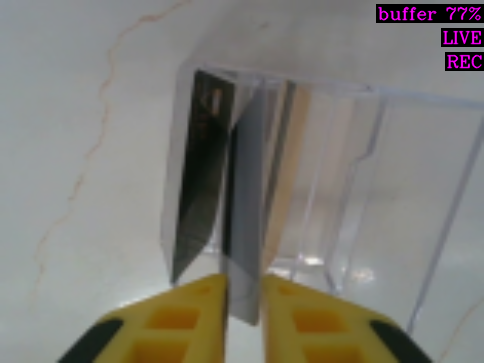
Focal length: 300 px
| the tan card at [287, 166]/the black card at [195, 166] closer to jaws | the black card |
